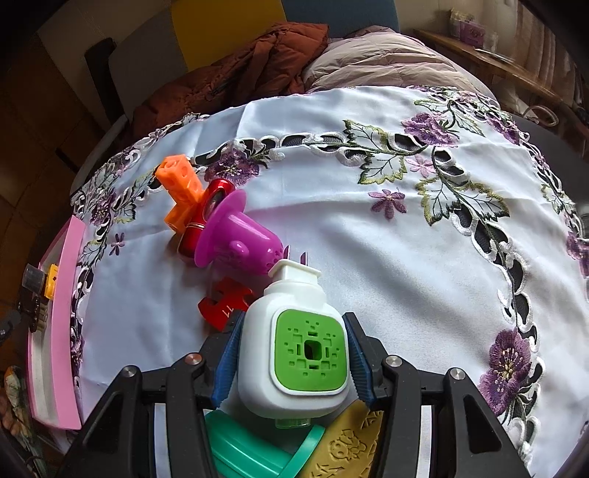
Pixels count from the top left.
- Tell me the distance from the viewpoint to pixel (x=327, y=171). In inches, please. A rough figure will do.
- 7 inches
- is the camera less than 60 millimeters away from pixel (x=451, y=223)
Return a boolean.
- False
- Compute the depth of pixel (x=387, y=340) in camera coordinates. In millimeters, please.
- 117 millimeters
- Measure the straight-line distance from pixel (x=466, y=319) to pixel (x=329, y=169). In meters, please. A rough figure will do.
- 0.16 meters
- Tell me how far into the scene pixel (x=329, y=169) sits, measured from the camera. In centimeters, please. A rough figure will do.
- 18 centimeters
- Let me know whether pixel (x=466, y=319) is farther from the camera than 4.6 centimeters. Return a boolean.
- True
